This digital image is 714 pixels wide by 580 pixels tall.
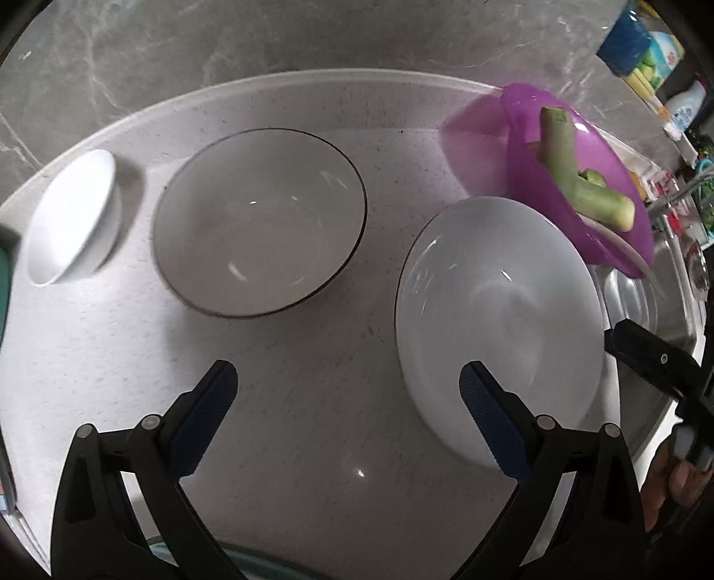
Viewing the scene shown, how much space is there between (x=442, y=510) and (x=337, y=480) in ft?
0.310

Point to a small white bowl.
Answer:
[72, 219]

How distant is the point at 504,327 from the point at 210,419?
0.214 m

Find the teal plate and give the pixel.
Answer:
(250, 567)

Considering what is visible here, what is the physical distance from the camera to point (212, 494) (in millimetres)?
149

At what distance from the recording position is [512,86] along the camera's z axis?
0.188 meters

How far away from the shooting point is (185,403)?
0.241ft

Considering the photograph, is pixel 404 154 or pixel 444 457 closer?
pixel 444 457

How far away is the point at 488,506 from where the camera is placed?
167 millimetres

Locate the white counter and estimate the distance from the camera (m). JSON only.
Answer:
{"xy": [290, 366], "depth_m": 0.190}

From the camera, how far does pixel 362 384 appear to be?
192mm

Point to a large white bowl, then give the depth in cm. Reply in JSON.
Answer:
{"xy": [500, 321], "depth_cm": 20.4}

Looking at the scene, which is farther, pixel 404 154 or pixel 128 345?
pixel 404 154

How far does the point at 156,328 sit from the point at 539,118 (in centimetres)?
43.8

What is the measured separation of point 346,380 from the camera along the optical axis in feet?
0.627

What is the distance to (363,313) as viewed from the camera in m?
0.207

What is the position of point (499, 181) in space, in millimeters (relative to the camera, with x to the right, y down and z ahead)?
(168, -125, 266)

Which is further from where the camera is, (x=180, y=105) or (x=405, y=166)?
(x=405, y=166)

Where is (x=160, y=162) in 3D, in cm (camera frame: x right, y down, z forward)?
(-19.1, -12.9, 20.5)

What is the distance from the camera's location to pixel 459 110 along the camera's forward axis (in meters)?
0.226

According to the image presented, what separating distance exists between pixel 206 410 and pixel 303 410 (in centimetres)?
11.3
